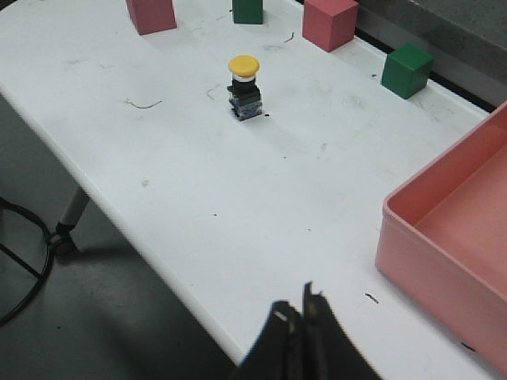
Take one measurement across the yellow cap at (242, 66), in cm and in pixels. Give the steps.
Real size ≈ 3.7 cm
Opposite edges: (229, 66), (259, 66)
Size in pixels = 259 − 229 = 30 px
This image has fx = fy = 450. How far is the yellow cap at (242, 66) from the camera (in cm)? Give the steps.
Depth = focal length × real size / size in pixels = 450 × 3.7 / 30 = 55.5 cm
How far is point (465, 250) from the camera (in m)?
0.495
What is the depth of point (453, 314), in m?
0.418
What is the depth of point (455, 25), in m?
0.601
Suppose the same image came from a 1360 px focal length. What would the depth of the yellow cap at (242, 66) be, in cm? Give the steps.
Depth = focal length × real size / size in pixels = 1360 × 3.7 / 30 = 167.7 cm
